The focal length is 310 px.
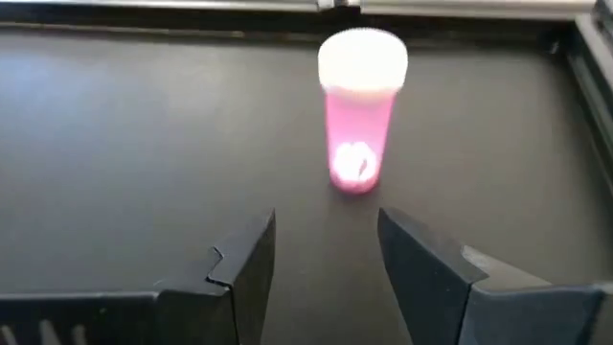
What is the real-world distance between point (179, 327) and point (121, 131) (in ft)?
0.537

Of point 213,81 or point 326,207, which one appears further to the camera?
point 213,81

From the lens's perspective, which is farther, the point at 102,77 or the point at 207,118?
the point at 102,77

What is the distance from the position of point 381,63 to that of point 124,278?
12.3cm

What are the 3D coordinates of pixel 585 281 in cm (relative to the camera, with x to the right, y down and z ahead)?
(9.7, 3.8, 10.6)

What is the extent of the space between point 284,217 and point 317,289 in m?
0.033

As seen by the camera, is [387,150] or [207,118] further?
[207,118]

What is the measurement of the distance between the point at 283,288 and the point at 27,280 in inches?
4.14

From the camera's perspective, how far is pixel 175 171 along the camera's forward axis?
15.2cm

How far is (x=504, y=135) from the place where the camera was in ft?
0.478

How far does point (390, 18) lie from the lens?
0.188 metres

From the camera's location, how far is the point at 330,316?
0.107 metres

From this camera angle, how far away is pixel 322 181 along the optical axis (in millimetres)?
140

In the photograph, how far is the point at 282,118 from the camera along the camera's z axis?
0.545 feet

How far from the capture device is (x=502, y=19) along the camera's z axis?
17.5 cm

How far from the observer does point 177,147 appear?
0.161 meters

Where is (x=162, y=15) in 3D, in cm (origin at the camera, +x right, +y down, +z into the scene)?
(-10.2, -11.1, 22.1)
